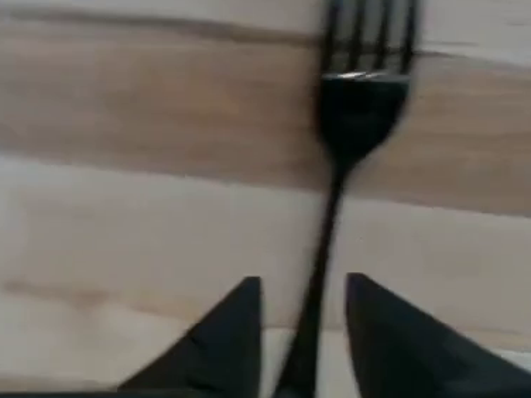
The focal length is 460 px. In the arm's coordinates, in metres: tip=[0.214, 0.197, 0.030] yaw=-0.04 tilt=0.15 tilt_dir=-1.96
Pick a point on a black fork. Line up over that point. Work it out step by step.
Black fork: at (345, 147)
Going straight down, the gripper lands at: (302, 214)
Error right in the image ≈ 0.011 m
Error up in the image ≈ 0.023 m
Image right, in the arm's axes = (cos(yaw), sin(yaw)) = (cos(-0.04), sin(-0.04)) = (0.999, -0.040)
Image up, in the arm's axes = (-sin(yaw), cos(yaw)) = (0.040, 0.999)
Move = error right * image right + error up * image up = 0.011 * (0.999, -0.040) + 0.023 * (0.040, 0.999) = (0.012, 0.023) m
Goal = tip + move = (0.214, 0.197) + (0.012, 0.023) = (0.226, 0.220) m
Length of the move = sqrt(0.012^2 + 0.023^2) = 0.026 m
Lined up before the move (within 0.02 m)? 0.026 >= 0.02, so no
